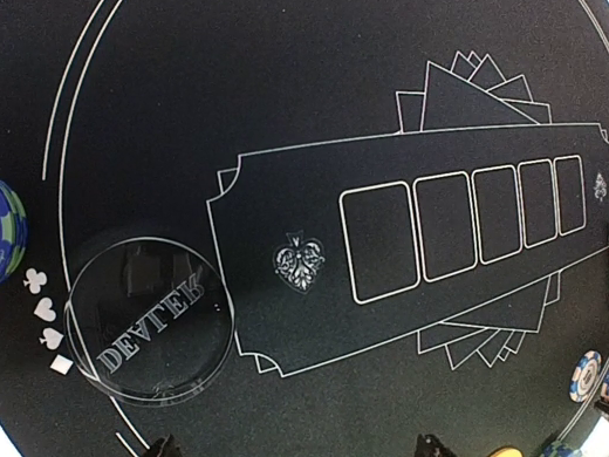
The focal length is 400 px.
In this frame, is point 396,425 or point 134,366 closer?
point 134,366

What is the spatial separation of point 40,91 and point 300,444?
17.5 cm

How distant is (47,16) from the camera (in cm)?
11.1

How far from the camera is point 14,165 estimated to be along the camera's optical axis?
11.2cm

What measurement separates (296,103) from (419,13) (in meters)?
0.080

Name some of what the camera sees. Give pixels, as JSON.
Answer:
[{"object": "clear round dealer disc", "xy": [150, 319]}]

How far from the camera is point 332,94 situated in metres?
0.150

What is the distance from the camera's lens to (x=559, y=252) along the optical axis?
0.204m

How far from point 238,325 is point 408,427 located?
0.336 feet

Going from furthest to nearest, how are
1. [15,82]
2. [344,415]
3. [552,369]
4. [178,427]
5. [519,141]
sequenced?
1. [552,369]
2. [519,141]
3. [344,415]
4. [178,427]
5. [15,82]

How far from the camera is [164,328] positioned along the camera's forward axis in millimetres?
130

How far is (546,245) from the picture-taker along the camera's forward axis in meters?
0.198

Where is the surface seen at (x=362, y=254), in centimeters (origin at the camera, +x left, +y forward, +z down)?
(-2.3, 15.8, 1.1)

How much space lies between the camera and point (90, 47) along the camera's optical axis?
0.387 feet

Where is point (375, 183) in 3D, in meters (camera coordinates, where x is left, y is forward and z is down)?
(-0.029, 0.158, -0.018)

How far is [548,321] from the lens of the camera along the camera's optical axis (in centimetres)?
20.5

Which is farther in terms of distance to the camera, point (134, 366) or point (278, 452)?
point (278, 452)

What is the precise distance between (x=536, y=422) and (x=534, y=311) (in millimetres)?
86
